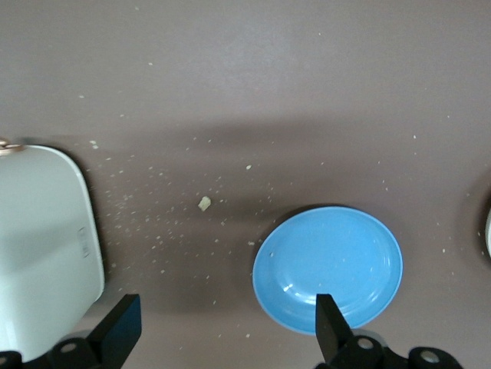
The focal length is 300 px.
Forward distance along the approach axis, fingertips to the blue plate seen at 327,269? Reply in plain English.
Roughly 24.3 centimeters.

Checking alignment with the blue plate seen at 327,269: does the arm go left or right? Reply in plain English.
Easy: right.

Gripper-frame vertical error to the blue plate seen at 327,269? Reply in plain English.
Move the gripper 7.3 centimeters down.

